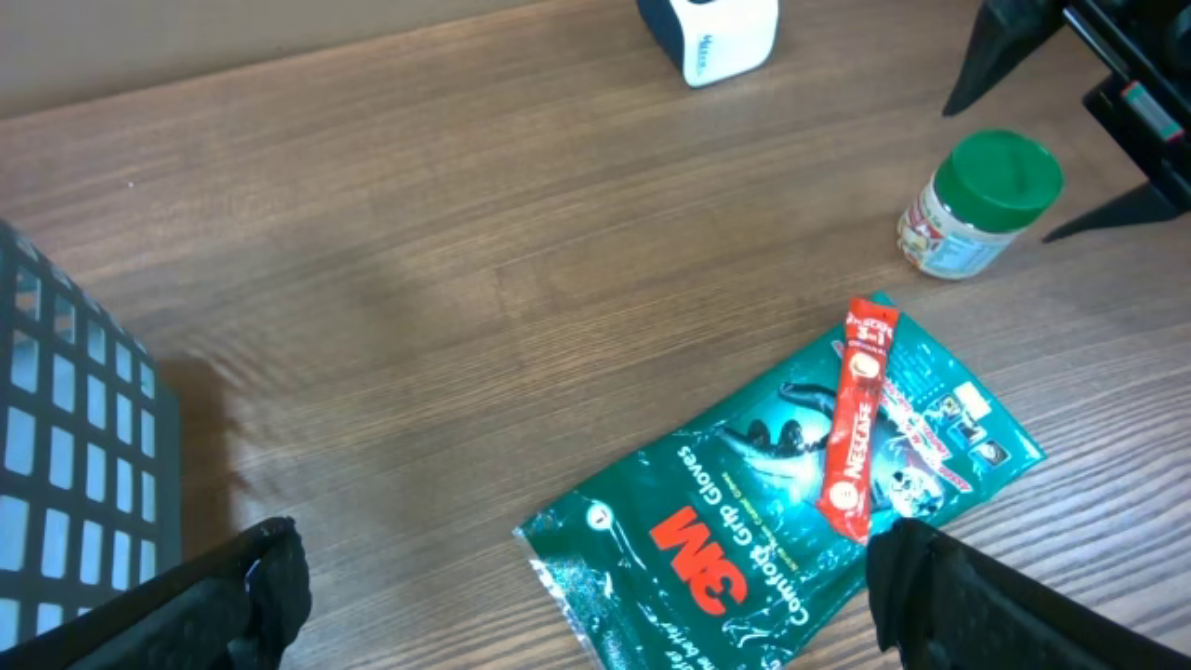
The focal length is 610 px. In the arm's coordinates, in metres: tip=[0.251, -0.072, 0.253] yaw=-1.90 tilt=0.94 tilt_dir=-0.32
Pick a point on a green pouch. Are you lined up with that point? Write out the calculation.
Green pouch: at (696, 566)
Spot straight below the gripper: (598, 620)
Gap right in the picture ≈ 0.053 m
Gap up in the picture ≈ 0.027 m
Picture right, in the arm's axes = (cos(yaw), sin(yaw)) = (cos(-1.90), sin(-1.90)) = (-0.323, -0.946)
Picture up, in the arm's axes = (-sin(yaw), cos(yaw)) = (0.946, -0.323)
Move = gap right × picture right + gap up × picture up = 0.053 × (-0.323, -0.946) + 0.027 × (0.946, -0.323) = (0.008, -0.059) m
Goal = tip + move = (0.251, -0.072) + (0.008, -0.059) = (0.259, -0.131) m
Length of the move = √(0.008² + (-0.059)²) = 0.060 m
Lined up (within 0.02 m)? 0.060 ≥ 0.02, so no
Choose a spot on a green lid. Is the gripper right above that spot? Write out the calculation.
Green lid: at (998, 177)
Spot straight below the gripper: (598, 620)
Gap right in the picture ≈ 0.236 m
Gap up in the picture ≈ 0.236 m
Picture right, in the arm's axes = (cos(yaw), sin(yaw)) = (cos(-1.90), sin(-1.90)) = (-0.323, -0.946)
Picture up, in the arm's axes = (-sin(yaw), cos(yaw)) = (0.946, -0.323)
Move = gap right × picture right + gap up × picture up = 0.236 × (-0.323, -0.946) + 0.236 × (0.946, -0.323) = (0.147, -0.299) m
Goal = tip + move = (0.251, -0.072) + (0.147, -0.299) = (0.398, -0.371) m
Length of the move = √(0.147² + (-0.299)²) = 0.333 m
Lined up (within 0.02 m)? 0.333 ≥ 0.02, so no
